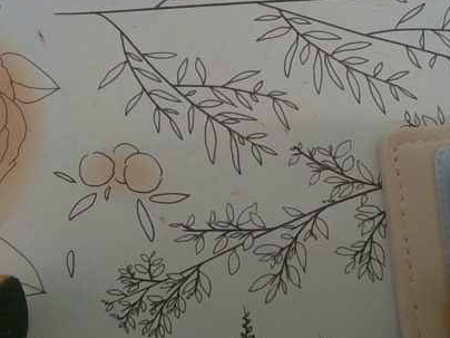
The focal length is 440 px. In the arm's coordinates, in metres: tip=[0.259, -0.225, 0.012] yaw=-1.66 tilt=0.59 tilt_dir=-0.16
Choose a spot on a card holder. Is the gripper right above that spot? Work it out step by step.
Card holder: at (414, 209)
Where the gripper would land: (233, 289)
Error right in the image: about 0.043 m
Error up in the image: about 0.017 m
Image right, in the arm's axes = (cos(yaw), sin(yaw)) = (cos(-1.66), sin(-1.66)) = (-0.089, -0.996)
Image up, in the arm's axes = (-sin(yaw), cos(yaw)) = (0.996, -0.089)
Move = error right * image right + error up * image up = 0.043 * (-0.089, -0.996) + 0.017 * (0.996, -0.089) = (0.013, -0.044) m
Target = tip + move = (0.259, -0.225) + (0.013, -0.044) = (0.272, -0.269) m
Distance to move = sqrt(0.013^2 + (-0.044)^2) = 0.046 m
Lined up (within 0.02 m)? 0.046 >= 0.02, so no
